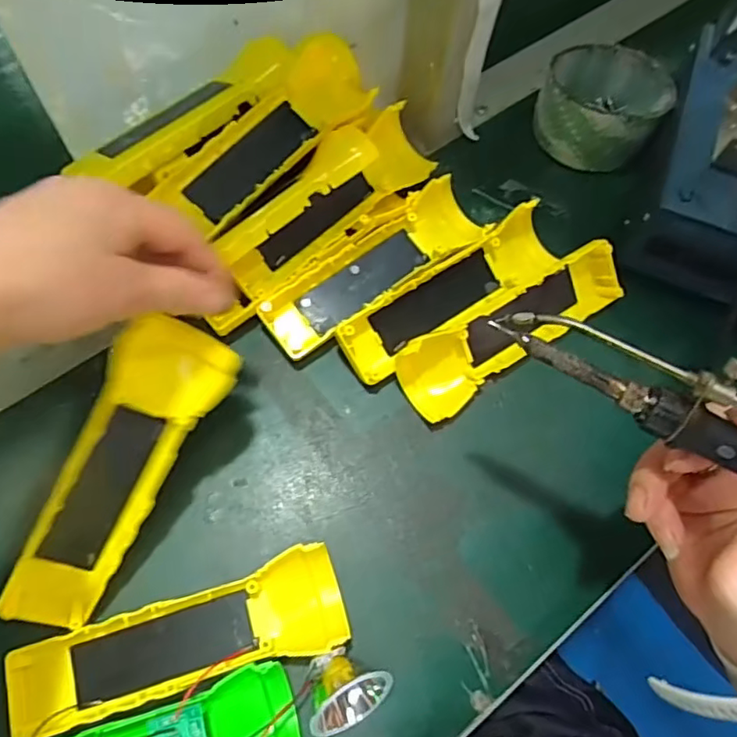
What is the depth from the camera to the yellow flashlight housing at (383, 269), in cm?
39.4
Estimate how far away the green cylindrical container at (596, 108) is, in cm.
44.7
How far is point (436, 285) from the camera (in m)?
0.37
